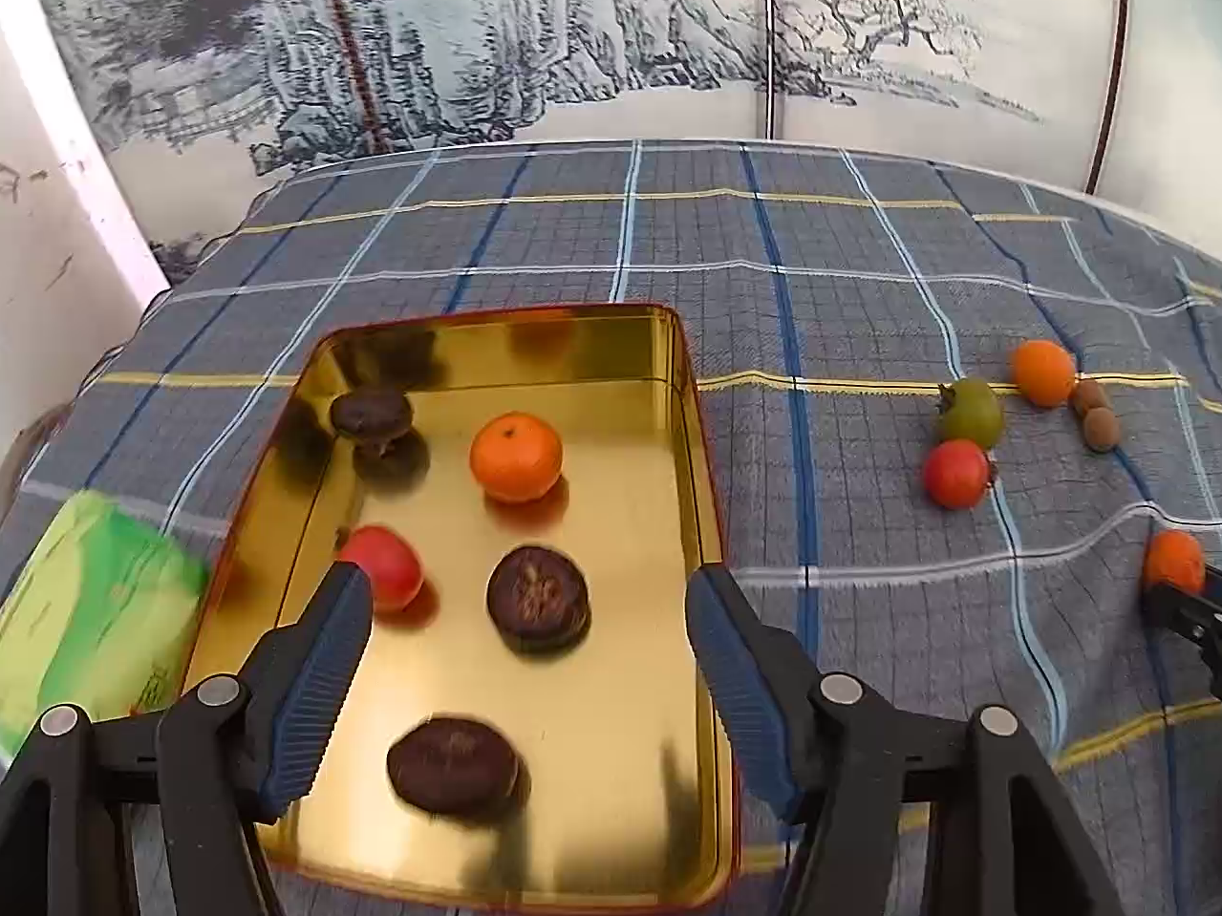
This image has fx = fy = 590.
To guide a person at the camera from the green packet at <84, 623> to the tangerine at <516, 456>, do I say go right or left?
right
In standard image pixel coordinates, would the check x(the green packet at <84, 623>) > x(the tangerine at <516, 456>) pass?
no
